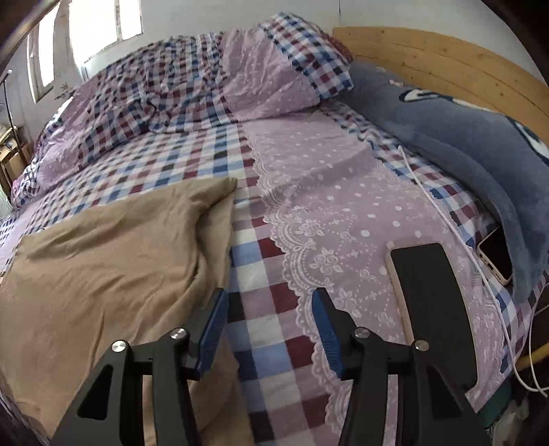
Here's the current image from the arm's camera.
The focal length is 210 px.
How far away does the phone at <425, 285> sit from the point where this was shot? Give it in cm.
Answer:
15.3
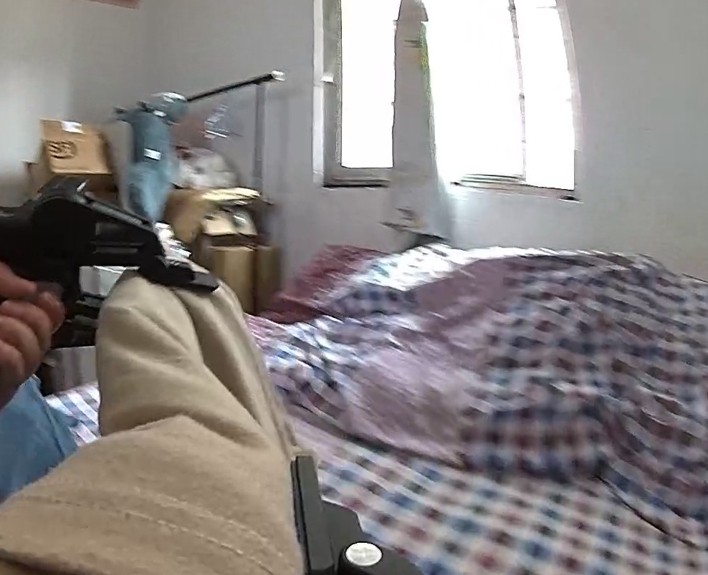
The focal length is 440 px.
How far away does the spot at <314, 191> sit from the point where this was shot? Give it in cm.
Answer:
170.5
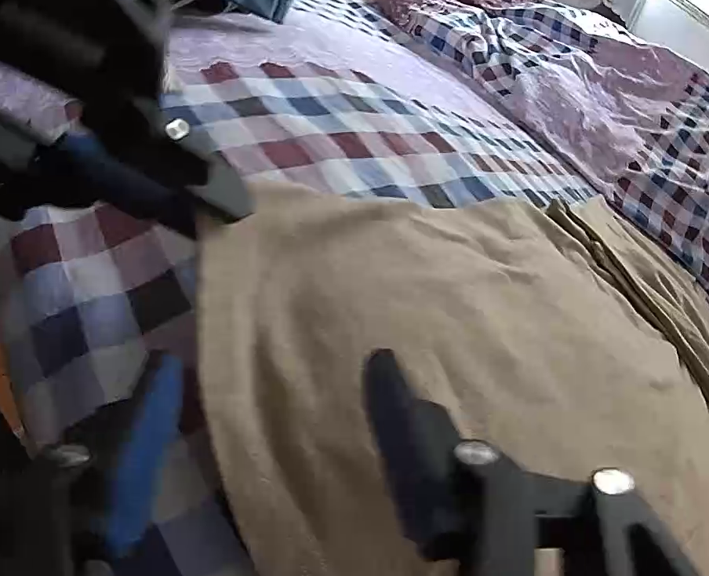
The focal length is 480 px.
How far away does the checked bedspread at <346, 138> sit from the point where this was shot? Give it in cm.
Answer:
29.2
